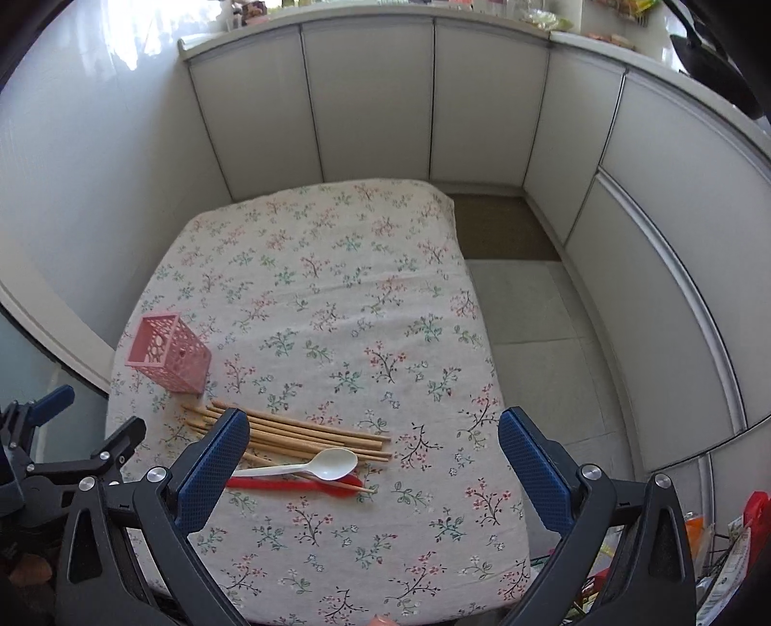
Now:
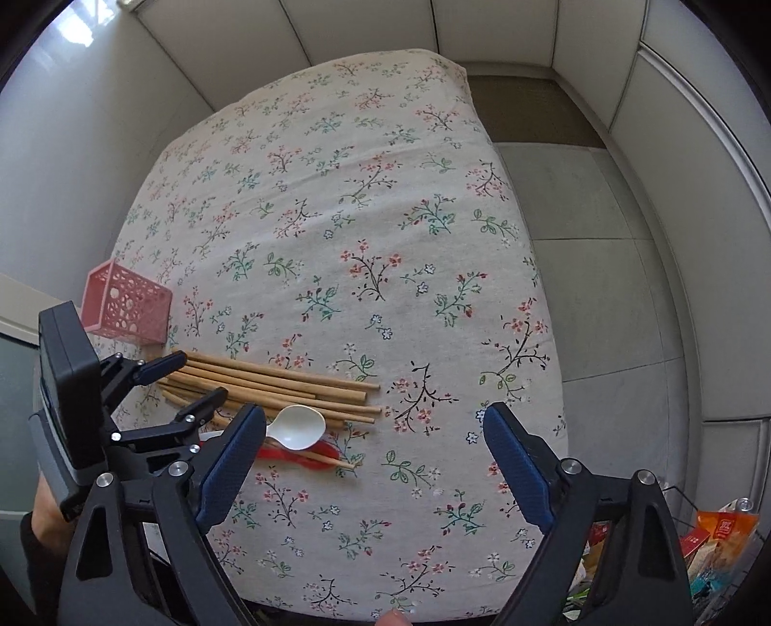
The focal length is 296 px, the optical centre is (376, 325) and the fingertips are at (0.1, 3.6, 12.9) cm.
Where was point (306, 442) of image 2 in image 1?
[338, 475]
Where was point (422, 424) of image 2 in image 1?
[419, 463]
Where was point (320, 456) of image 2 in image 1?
[348, 485]
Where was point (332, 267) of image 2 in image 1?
[358, 357]
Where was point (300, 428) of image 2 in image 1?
[335, 464]
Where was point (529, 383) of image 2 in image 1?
[489, 436]
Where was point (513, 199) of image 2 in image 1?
[480, 317]
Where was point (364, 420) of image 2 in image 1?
[380, 460]
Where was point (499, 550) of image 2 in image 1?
[478, 552]
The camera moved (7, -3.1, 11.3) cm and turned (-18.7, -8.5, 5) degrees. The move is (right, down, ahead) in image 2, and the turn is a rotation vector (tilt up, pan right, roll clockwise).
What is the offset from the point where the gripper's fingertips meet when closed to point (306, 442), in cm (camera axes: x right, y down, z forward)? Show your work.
Same point in image 1: (338, 475)
Lens distortion: significant, but it mostly cancels in the depth
Corrected for the turn = (338, 475) rotated by (18.7, 8.5, -5) degrees = (392, 368)
Parallax in x = 392 - 306 = 86 px
Pixels from centre = 392 - 376 = 16 px
Depth = (focal length * move right - pixels from centre * move ahead) / parallax = (296 * 7 - 16 * 11.3) / 86 = (2072 - 180.8) / 86 = 1891.2 / 86 = 22.0 cm
Right of the camera ~ -5.6 cm
Down from the camera ~ 9.5 cm
Offset = (right, down, depth) - fingertips = (-5.6, 9.5, 22.0) - (0.1, 3.6, 12.9) = (-5.7, 5.9, 9.1) cm
If I closed now, would that point be between the fingertips? no
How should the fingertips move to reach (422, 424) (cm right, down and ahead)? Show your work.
Same point in image 1: (419, 463)
Lens distortion: too large to triangulate
Estimated depth ~ 21.6 cm
Right of the camera ~ 3.5 cm
Down from the camera ~ 7.6 cm
Offset = (right, down, depth) - fingertips = (3.5, 7.6, 21.6) - (0.1, 3.6, 12.9) = (3.4, 4.0, 8.7) cm
If I closed now, would that point be between the fingertips? no
